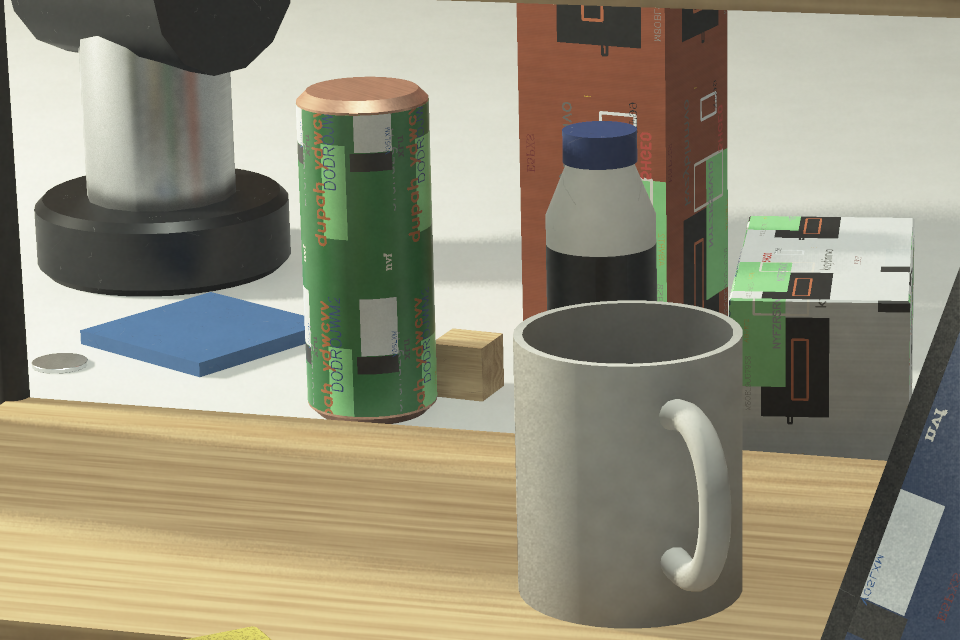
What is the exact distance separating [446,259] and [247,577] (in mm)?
467

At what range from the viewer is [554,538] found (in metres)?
1.043

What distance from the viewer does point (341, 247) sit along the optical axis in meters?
1.278

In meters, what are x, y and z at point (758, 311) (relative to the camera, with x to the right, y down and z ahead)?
(0.104, -0.003, 1.204)

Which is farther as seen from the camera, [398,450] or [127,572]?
[398,450]

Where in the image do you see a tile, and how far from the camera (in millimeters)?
(200,334), 1408 millimeters

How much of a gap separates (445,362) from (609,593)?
30.5cm

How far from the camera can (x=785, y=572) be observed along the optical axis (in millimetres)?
1085

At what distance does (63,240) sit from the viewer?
1.497 m

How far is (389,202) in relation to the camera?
1273mm

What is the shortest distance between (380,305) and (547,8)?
0.159 m

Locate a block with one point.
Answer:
(469, 364)

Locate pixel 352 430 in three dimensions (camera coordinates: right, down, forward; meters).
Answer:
(-0.049, 0.043, 1.241)

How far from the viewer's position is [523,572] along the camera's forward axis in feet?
3.488

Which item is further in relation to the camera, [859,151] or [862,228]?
[859,151]

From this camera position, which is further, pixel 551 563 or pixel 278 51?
pixel 278 51

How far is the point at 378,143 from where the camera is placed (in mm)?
1265

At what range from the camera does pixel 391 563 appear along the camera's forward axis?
1.102 meters

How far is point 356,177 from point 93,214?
0.266 metres
